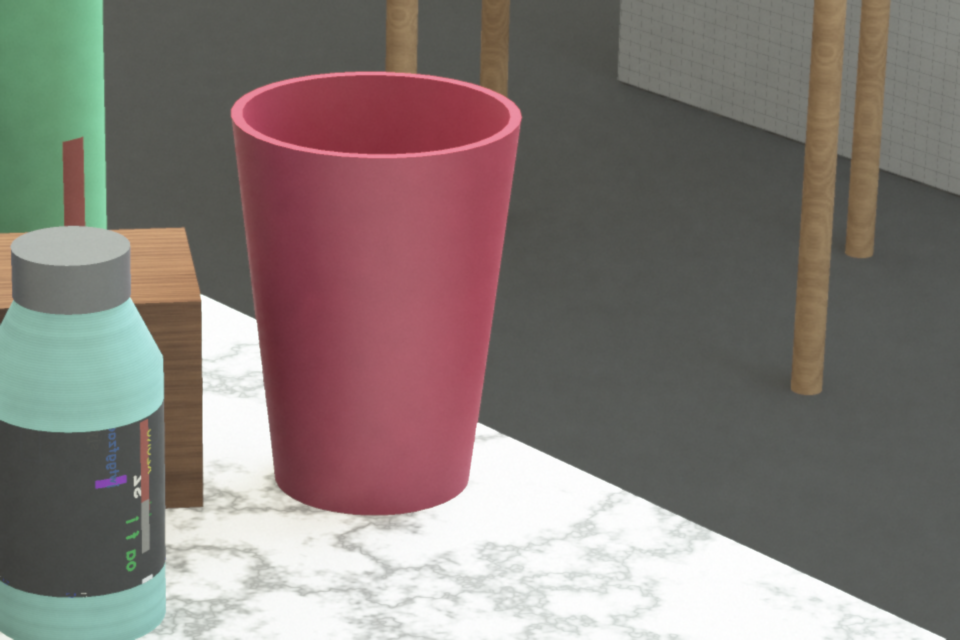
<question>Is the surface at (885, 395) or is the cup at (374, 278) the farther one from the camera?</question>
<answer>the surface at (885, 395)</answer>
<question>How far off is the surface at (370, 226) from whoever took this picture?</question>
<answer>89cm</answer>
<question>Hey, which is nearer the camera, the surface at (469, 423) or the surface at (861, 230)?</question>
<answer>the surface at (469, 423)</answer>
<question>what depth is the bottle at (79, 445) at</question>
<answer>83cm</answer>
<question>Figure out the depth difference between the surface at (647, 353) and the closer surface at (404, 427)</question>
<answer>213cm</answer>
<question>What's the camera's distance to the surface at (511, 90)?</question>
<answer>382cm</answer>
